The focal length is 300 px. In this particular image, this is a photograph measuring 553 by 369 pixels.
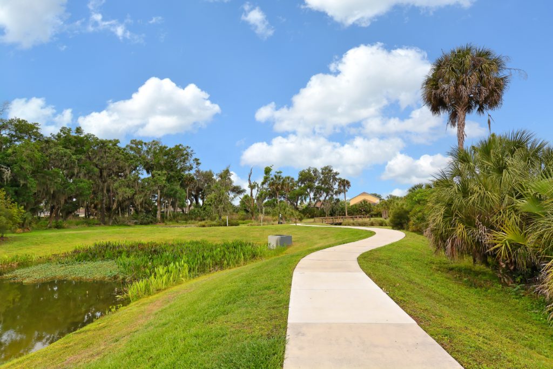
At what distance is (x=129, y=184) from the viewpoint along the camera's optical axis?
42.6 meters

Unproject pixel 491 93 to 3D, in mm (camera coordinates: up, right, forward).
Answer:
(4907, 11640, 16344)

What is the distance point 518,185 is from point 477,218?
1.18m

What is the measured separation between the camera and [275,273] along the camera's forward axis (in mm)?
7281

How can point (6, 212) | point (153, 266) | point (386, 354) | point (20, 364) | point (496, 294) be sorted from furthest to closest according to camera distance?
point (6, 212), point (153, 266), point (496, 294), point (20, 364), point (386, 354)

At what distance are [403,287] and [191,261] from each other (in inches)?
339

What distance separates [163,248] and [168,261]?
13.7ft

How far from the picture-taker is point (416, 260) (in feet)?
32.7

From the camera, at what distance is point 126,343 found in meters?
4.77

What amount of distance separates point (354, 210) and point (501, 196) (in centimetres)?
5314

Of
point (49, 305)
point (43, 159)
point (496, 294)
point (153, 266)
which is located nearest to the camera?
point (496, 294)

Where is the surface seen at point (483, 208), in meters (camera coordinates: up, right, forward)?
(-0.59, 5.05, 7.37)

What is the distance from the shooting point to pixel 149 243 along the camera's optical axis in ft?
62.7

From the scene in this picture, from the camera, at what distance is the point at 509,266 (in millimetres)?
7664

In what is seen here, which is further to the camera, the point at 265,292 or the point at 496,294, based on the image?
the point at 496,294

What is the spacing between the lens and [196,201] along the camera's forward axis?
207 ft

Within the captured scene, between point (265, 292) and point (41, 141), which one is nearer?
point (265, 292)

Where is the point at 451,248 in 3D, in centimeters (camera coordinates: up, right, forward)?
(-171, 466, 806)

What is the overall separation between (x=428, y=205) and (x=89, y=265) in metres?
14.5

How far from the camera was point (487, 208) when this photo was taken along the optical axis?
733cm

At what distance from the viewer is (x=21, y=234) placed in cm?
2273

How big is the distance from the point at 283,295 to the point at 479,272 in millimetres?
6918

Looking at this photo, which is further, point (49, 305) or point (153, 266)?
point (153, 266)
